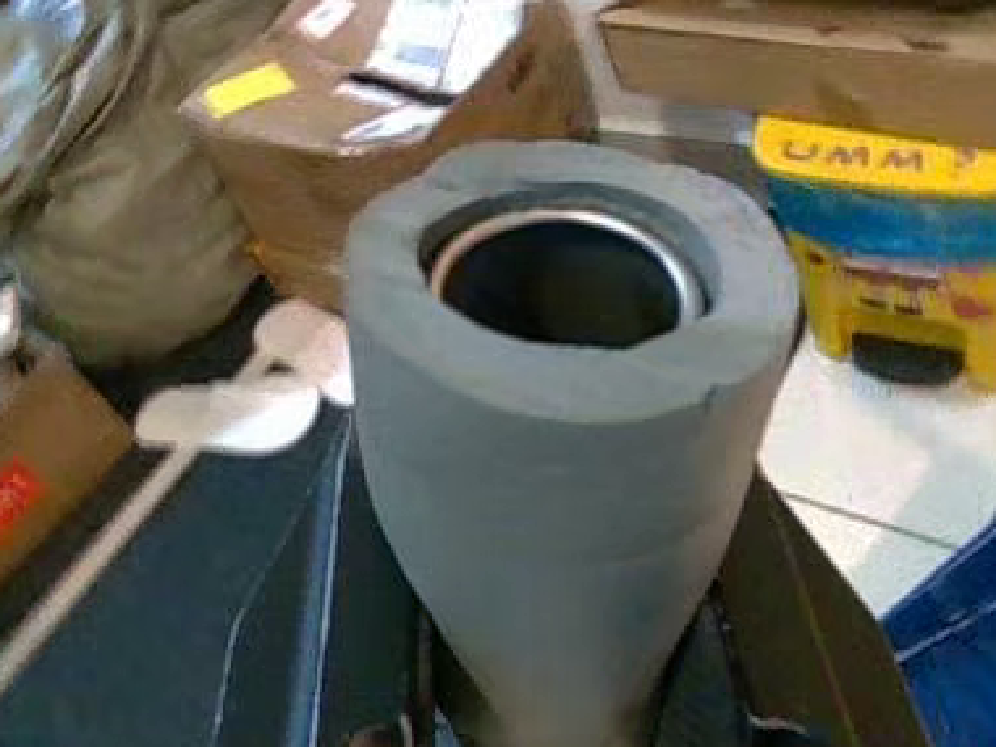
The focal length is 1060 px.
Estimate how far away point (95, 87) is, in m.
1.221
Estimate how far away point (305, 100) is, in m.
1.204
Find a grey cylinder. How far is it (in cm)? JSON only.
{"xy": [570, 313], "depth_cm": 7.4}
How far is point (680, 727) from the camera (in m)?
0.077
